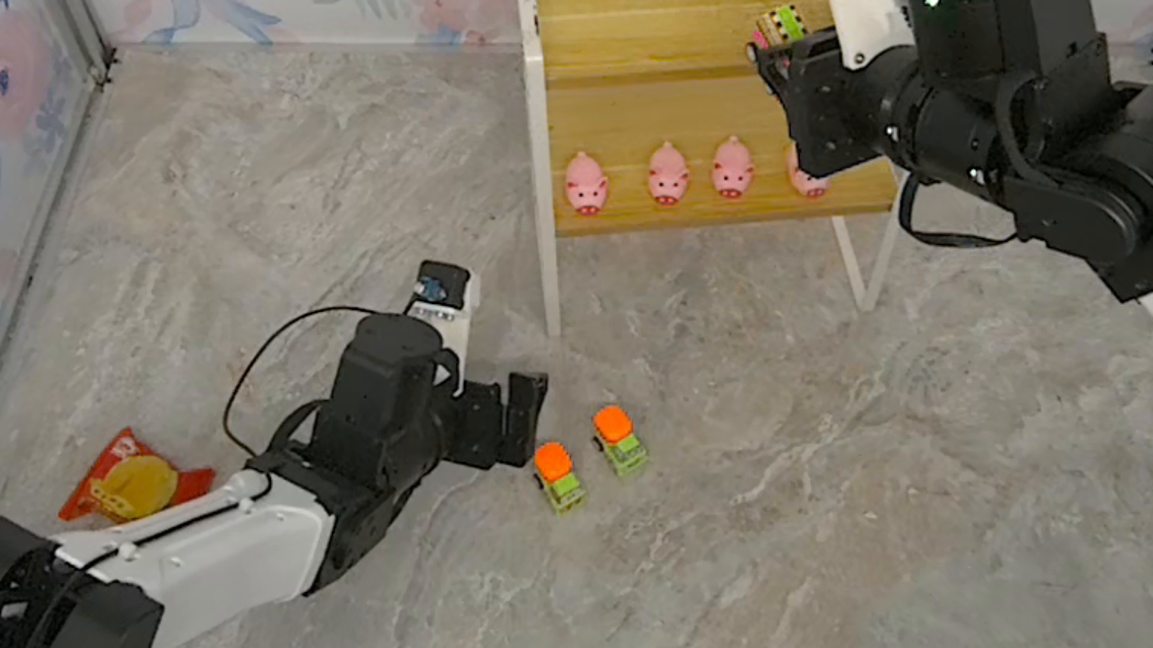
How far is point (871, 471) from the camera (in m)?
0.93
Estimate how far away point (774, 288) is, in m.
1.04
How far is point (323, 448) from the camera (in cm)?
71.2
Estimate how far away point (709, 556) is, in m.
0.89
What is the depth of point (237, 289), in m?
1.04
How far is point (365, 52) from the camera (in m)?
1.22
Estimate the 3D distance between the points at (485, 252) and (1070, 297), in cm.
53.8
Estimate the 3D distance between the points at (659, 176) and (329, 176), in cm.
38.8
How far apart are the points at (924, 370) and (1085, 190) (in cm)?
58.3
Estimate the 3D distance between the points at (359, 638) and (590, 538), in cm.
18.9
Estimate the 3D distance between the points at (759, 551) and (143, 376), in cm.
54.4
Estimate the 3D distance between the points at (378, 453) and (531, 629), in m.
0.25
